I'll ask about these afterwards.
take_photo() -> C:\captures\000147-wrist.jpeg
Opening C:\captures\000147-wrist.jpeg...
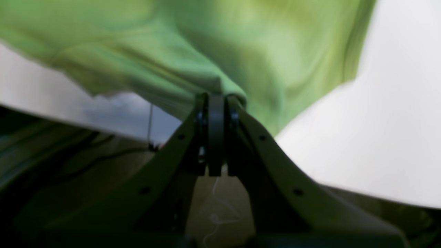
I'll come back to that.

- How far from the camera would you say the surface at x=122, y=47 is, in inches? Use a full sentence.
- The surface at x=122, y=47 appears at a camera distance of 5.4in.
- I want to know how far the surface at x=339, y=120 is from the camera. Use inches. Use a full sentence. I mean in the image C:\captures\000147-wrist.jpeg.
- The depth at the surface at x=339, y=120 is 6.5in.
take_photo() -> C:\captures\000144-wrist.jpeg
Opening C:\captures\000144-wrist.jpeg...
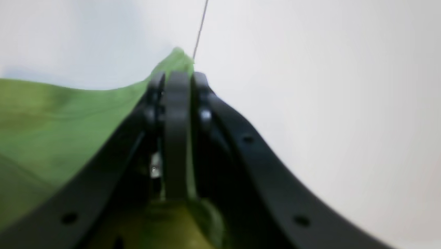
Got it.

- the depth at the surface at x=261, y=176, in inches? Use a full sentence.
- The distance between the camera and the surface at x=261, y=176 comes out to 2.7in.
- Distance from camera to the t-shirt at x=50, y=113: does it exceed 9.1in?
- no
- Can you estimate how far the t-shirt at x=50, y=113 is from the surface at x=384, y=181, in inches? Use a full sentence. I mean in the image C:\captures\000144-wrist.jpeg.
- Measured in 3D, the distance from the surface at x=384, y=181 to the t-shirt at x=50, y=113 is 8.4in.
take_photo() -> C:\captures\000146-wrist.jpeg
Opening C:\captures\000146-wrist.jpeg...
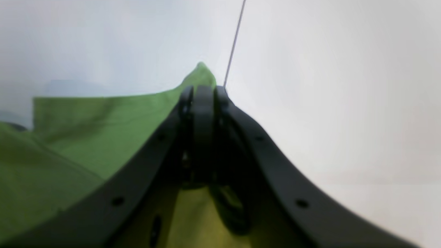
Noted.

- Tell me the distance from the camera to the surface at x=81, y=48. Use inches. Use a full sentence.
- The distance from the camera to the surface at x=81, y=48 is 6.2in.
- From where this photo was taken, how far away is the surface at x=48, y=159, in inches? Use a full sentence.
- The range from the camera to the surface at x=48, y=159 is 6.0in.
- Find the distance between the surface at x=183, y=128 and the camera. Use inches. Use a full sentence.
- The surface at x=183, y=128 has a depth from the camera of 3.6in.
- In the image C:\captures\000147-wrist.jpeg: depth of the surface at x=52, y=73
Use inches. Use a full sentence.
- From the lens, the surface at x=52, y=73 is about 6.3in away.
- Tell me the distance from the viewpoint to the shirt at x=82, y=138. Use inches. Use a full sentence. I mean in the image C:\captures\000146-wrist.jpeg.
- The depth at the shirt at x=82, y=138 is 6.1in.
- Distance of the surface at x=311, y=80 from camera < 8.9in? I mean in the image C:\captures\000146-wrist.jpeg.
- yes
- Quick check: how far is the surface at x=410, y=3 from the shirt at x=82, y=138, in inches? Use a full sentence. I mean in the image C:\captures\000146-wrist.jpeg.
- distance from the surface at x=410, y=3 to the shirt at x=82, y=138 is roughly 10.4in
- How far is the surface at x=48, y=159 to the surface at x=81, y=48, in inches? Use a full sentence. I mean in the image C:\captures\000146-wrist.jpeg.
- The vector from the surface at x=48, y=159 to the surface at x=81, y=48 has a length of 3.2in.
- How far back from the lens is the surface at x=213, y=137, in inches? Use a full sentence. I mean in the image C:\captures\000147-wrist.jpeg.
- Relative to the camera, the surface at x=213, y=137 sits at a depth of 3.6in.
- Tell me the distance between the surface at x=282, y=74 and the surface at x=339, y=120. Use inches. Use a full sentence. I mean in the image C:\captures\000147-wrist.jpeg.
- The estimated distance from the surface at x=339, y=120 to the surface at x=282, y=74 is 2.8in.
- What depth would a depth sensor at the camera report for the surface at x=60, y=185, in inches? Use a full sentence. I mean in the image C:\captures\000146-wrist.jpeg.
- The surface at x=60, y=185 has a depth from the camera of 6.0in.
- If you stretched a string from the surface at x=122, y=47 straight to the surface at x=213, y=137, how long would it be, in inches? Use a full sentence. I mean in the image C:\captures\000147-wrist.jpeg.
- In the real scene, the surface at x=122, y=47 and the surface at x=213, y=137 are separated by 4.0in, point to point.
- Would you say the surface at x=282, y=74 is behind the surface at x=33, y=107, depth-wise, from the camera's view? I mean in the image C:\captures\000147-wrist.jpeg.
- no
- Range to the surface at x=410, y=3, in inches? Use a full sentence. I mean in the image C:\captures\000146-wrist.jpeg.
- The distance between the camera and the surface at x=410, y=3 comes out to 6.9in.
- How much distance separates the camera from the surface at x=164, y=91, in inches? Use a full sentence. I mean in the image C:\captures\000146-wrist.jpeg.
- The surface at x=164, y=91 appears at a camera distance of 6.4in.
